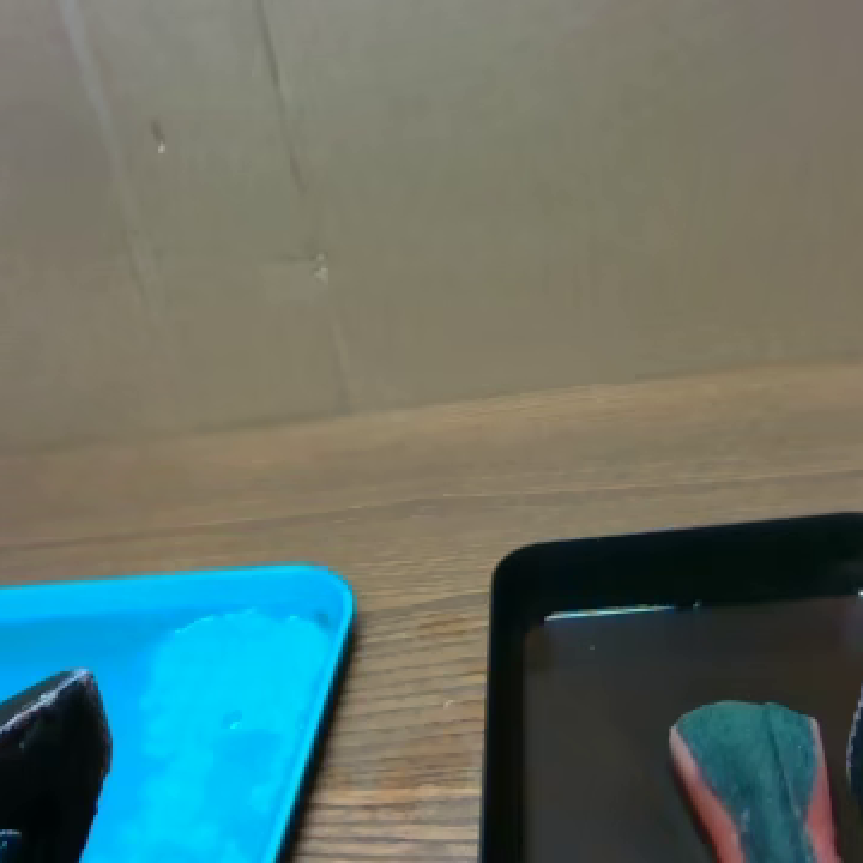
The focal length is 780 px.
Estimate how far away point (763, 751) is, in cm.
26.1
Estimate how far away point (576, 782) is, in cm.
29.3
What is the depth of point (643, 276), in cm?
59.1
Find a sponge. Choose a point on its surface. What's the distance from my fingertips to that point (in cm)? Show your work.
Where the fingertips would meet: at (472, 713), depth ≈ 9.5 cm
Sponge: at (746, 746), depth ≈ 26.2 cm
Ahead = object depth - fingertip depth = 26.2 - 9.5 = 16.7 cm
Right of the fingertips ≈ 9.2 cm
Down from the fingertips ≈ 7.3 cm
Total distance = sqrt(ahead^2 + right^2 + down^2) = sqrt(16.7^2 + 9.2^2 + 7.3^2) = 20.4 cm
